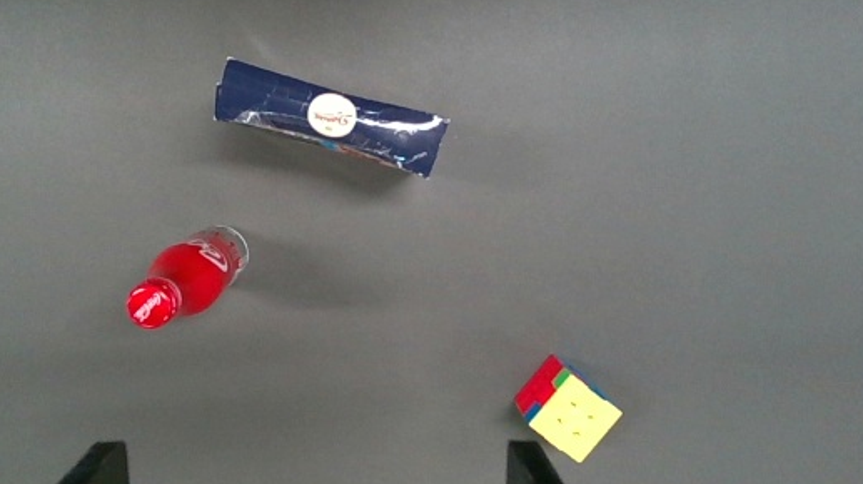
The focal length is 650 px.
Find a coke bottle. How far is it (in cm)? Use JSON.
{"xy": [189, 274], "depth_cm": 43.1}
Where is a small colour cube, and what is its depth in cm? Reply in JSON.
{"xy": [561, 406], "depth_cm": 52.8}
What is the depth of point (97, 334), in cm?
57.7
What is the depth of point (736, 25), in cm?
54.2
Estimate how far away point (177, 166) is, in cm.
55.7
